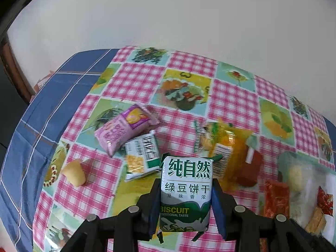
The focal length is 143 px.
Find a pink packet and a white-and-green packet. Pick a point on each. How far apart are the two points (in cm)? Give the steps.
Pink packet: pixel (121, 130), depth ≈ 21.0 cm
White-and-green packet: pixel (141, 158), depth ≈ 20.2 cm
Gap across the image ≈ 5.7 cm
Depth gap = 21.0 - 20.2 = 0.8 cm
Straight-line distance = √(gap across the image² + depth gap²) = √(5.7² + 0.8²) = 5.8 cm
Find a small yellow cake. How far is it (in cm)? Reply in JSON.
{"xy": [74, 174], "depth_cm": 17.3}
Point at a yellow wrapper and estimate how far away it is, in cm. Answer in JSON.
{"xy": [229, 146], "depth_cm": 19.6}
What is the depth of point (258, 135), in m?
0.277
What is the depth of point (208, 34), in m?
0.291
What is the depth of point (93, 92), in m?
0.277
